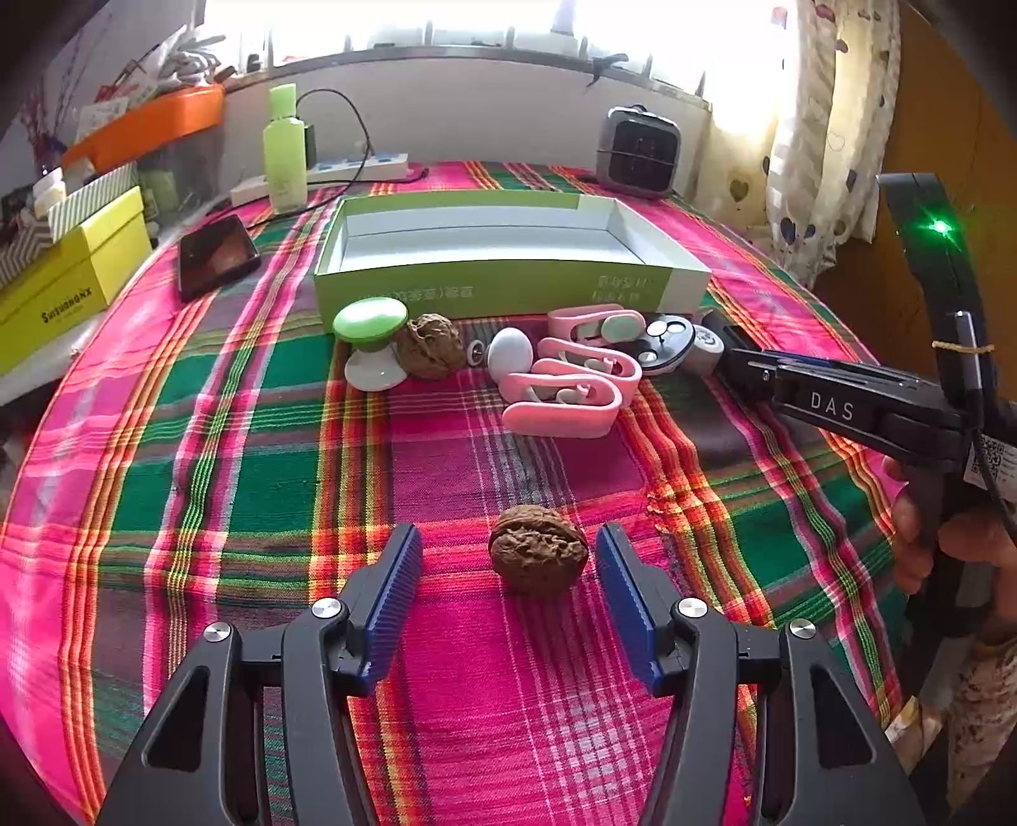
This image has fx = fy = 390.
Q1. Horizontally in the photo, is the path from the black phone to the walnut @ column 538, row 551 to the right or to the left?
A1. right

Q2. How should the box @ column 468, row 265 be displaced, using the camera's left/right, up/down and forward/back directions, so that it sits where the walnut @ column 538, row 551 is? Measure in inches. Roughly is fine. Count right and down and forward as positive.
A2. 1, 5, -3

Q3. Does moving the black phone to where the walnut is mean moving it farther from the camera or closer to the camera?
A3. closer

